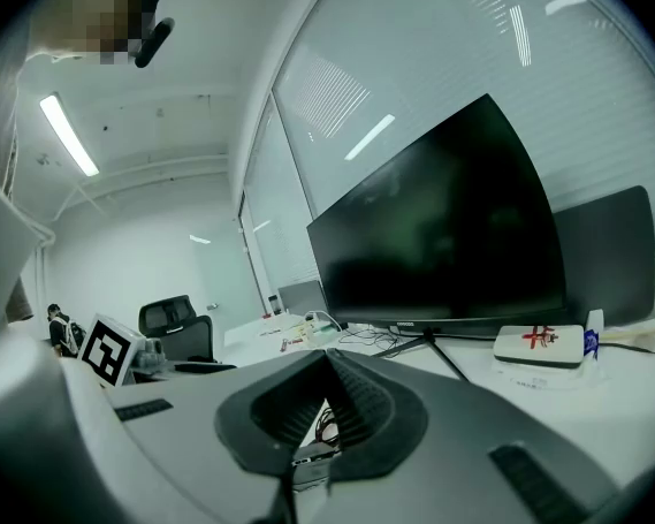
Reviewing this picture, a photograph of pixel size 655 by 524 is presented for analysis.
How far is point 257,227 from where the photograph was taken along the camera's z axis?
1855mm

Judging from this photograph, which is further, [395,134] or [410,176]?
[395,134]

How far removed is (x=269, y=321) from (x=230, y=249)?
187.6 centimetres

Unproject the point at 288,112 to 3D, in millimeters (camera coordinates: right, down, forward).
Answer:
(-235, -916, 865)

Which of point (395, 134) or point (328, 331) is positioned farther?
point (328, 331)

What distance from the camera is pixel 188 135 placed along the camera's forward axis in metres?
1.990

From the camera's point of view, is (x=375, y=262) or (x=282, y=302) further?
(x=282, y=302)

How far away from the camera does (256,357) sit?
2.315ft

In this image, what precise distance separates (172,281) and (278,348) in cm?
271.8

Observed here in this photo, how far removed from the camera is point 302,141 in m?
0.824

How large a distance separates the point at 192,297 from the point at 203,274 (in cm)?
41.2

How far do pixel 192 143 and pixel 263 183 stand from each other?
2276 mm

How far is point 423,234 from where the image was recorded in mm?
308

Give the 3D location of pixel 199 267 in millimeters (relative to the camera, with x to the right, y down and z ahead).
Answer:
(-2087, 84, 2466)

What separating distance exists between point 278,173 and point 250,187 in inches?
35.49

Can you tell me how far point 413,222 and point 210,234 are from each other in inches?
124.73

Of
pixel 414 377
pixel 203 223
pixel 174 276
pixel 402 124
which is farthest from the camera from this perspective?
pixel 203 223

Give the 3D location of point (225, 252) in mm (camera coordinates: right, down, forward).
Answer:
(-1713, -161, 2664)

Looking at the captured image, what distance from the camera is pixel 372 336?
1.925ft

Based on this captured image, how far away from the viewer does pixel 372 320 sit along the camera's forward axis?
0.459 metres

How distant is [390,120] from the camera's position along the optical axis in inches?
16.93

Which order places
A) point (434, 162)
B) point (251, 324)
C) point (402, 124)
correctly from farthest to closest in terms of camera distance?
point (251, 324), point (402, 124), point (434, 162)

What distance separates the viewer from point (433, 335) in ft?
1.382
